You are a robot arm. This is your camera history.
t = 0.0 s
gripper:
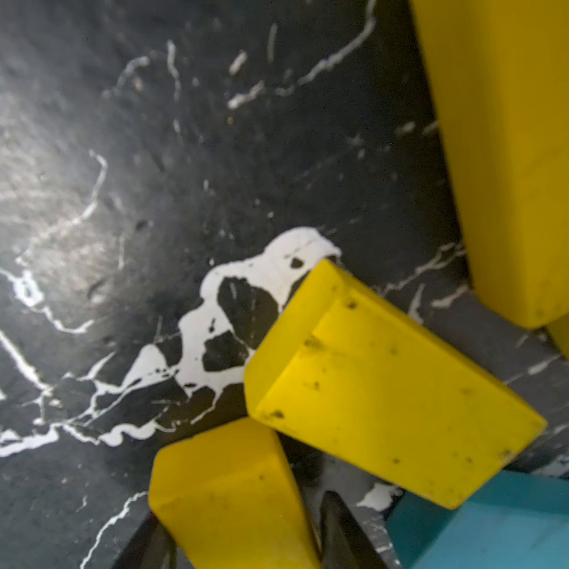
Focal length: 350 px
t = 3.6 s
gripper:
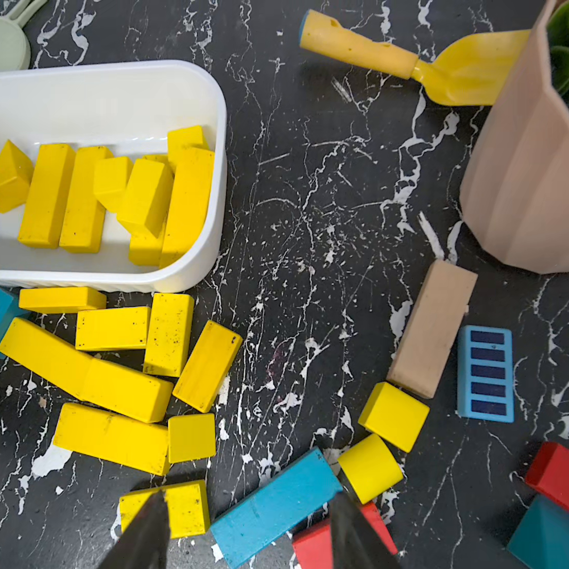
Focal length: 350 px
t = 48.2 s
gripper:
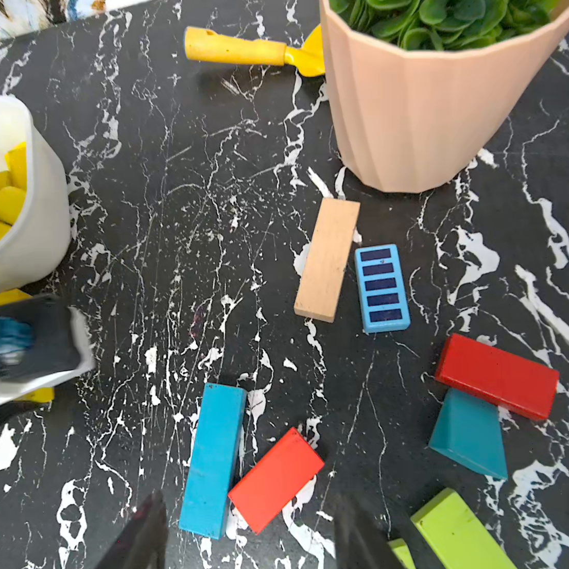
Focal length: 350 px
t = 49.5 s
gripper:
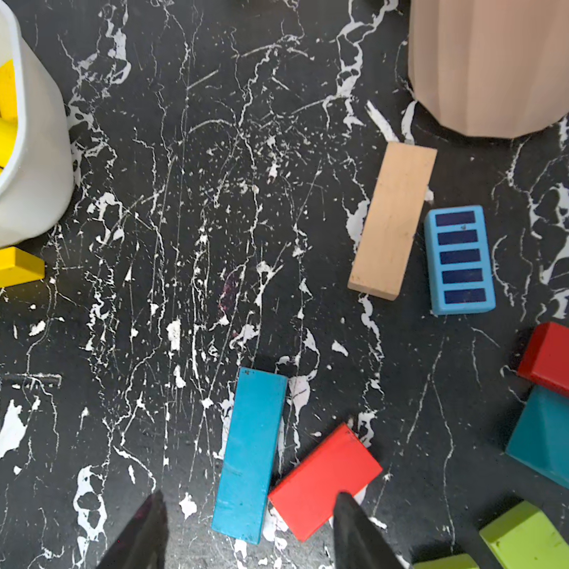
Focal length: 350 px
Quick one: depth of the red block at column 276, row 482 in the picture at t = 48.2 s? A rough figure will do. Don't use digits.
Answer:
two hundred twenty-two millimetres
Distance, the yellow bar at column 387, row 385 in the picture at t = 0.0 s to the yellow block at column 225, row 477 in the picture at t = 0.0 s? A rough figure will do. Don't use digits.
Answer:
thirty-seven millimetres
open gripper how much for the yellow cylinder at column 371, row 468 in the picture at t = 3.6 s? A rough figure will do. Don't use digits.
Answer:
thirty-one millimetres
